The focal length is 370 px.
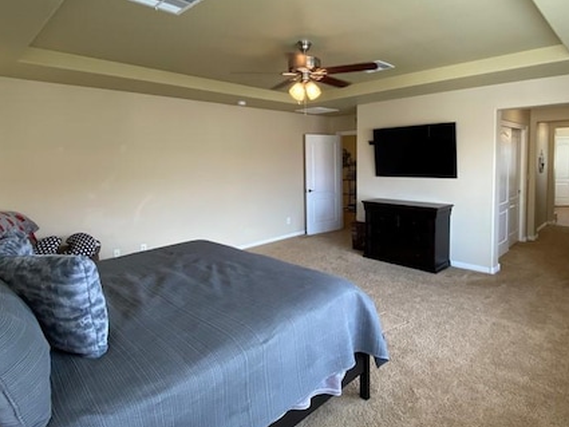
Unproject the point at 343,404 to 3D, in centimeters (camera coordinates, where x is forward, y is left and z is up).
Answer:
(231, -37, -114)

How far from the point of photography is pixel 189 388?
1.45m

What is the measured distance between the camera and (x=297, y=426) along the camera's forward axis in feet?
7.16

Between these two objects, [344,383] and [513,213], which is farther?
[513,213]

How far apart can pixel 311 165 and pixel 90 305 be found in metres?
5.68

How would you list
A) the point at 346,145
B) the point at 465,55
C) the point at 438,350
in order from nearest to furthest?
the point at 438,350 < the point at 465,55 < the point at 346,145

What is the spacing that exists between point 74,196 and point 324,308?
369cm

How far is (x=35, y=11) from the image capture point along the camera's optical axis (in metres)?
2.18

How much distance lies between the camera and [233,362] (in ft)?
5.21

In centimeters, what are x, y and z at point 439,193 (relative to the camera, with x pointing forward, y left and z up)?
(492, -215, 29)

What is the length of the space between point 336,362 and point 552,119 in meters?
6.17

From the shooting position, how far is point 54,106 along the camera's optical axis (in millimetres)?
4167

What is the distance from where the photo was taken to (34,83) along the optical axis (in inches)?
158

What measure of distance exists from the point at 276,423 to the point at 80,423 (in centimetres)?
92

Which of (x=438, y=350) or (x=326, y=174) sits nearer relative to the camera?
(x=438, y=350)

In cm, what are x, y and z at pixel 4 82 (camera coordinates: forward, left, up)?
(385, 288, 137)

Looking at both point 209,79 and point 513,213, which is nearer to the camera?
point 209,79

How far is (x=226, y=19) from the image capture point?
2.61 m

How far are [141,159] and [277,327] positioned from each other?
383 cm

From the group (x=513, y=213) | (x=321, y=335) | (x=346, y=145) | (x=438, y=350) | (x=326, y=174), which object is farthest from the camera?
(x=346, y=145)

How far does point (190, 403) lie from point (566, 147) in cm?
1152

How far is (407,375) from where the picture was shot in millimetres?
2562

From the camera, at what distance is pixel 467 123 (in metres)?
4.44
